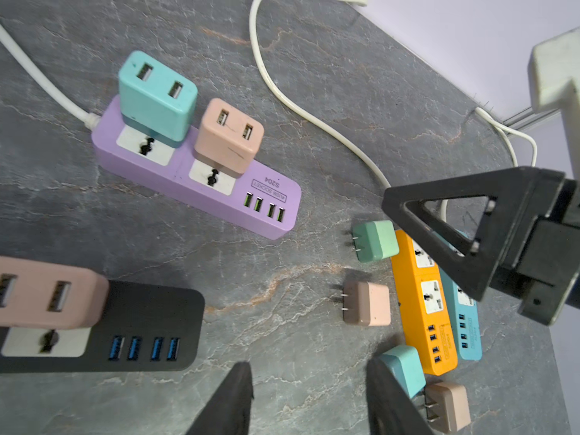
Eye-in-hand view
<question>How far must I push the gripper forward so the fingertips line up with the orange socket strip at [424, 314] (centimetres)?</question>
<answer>~16.1 cm.</answer>
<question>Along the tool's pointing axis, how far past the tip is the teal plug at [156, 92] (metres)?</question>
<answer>~0.116 m.</answer>
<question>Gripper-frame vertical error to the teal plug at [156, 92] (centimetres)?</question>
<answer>8.5 cm up.</answer>
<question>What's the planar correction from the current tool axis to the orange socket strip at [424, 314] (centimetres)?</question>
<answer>13.9 cm to the right; 12.8 cm down.</answer>
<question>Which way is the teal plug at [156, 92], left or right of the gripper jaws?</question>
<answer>Left.</answer>
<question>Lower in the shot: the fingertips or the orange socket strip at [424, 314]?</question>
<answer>The fingertips.</answer>
